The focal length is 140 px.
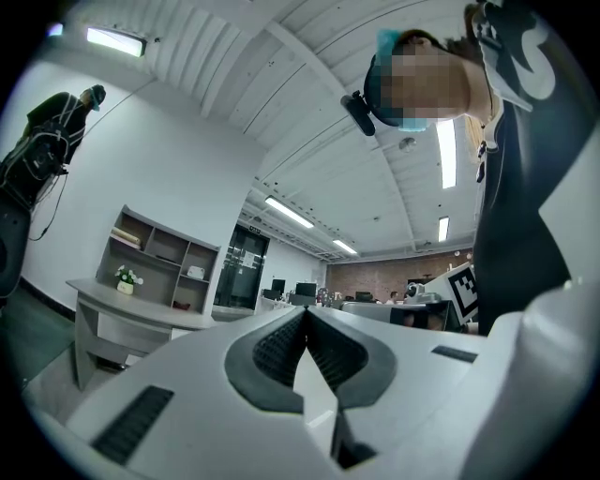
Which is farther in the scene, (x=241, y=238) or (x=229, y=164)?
(x=241, y=238)

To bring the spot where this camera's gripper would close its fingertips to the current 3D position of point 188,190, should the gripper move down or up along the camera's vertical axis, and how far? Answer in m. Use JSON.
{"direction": "up", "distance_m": 0.512}

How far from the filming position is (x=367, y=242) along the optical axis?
423.4 centimetres

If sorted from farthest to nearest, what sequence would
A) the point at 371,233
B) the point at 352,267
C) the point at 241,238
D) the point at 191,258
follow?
the point at 352,267 → the point at 241,238 → the point at 371,233 → the point at 191,258

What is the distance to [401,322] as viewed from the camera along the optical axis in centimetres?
13.6

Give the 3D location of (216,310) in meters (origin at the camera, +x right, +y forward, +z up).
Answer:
(-2.269, 3.167, -1.906)

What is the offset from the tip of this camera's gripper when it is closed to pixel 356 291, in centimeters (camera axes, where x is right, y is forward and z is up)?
(198.1, 469.0, -185.9)

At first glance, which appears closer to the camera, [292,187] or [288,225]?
[292,187]

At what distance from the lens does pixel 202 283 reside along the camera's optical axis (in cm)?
107.7

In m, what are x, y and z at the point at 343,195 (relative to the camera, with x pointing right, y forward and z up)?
(0.792, 2.581, 0.829)

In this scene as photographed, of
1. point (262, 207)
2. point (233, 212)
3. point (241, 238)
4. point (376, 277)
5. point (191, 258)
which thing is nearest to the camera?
point (191, 258)

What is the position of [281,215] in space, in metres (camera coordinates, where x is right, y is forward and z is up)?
(-0.517, 3.539, 0.602)

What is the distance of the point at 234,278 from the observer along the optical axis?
12.237 feet

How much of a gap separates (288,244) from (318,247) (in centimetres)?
108.0

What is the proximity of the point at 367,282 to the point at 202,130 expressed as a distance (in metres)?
5.68

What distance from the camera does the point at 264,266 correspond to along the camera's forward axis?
169.61 inches

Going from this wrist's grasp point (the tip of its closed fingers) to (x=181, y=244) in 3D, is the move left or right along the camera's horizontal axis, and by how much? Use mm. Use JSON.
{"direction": "left", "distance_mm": 1042}

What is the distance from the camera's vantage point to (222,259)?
1.26m

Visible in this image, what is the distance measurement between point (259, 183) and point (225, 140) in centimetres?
116.3

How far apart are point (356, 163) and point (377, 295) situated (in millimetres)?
4267

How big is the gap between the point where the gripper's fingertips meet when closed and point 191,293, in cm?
136.6

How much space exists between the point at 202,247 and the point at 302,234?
3.27 m

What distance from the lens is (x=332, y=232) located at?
3.96 metres

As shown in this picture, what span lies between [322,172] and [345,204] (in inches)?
37.82

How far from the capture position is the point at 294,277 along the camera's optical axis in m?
4.95

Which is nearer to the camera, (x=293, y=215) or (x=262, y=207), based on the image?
(x=293, y=215)

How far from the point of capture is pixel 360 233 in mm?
3825
